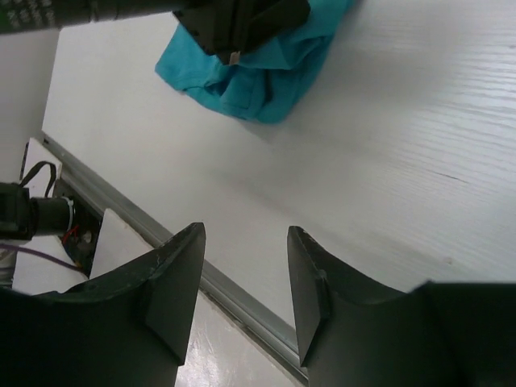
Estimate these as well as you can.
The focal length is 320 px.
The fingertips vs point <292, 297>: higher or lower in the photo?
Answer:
In the photo, the fingertips appear higher than point <292, 297>.
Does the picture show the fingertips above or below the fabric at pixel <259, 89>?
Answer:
The fingertips appear below the fabric at pixel <259, 89> in the picture.
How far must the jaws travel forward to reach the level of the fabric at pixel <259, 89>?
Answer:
It's 17cm.
